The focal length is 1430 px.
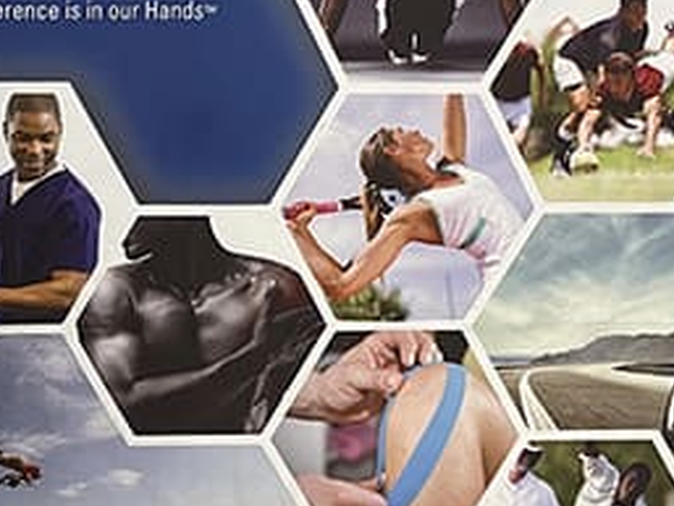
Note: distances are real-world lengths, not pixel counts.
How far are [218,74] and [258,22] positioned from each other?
94 millimetres

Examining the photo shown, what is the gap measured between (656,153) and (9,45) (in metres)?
0.99

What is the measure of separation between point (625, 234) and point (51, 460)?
938 mm

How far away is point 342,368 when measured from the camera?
2.19 metres

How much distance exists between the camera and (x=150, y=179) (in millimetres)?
2111

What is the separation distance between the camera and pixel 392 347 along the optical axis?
2.20m

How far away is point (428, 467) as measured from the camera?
2.23 metres

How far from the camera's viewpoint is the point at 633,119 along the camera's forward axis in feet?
7.44

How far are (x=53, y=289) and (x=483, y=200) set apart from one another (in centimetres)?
66

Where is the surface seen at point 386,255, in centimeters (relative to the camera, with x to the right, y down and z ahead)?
(7, 1, 219)

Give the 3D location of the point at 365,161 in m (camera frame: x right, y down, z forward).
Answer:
(0.04, -0.14, 2.18)

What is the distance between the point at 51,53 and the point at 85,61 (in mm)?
51

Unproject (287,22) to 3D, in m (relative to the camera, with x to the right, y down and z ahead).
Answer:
(-0.08, -0.34, 2.14)

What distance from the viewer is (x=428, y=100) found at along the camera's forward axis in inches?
86.2

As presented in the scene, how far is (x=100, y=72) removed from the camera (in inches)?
82.4

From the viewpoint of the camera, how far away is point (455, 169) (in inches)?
86.9

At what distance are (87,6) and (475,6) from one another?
57 centimetres

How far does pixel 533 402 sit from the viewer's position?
2259 mm
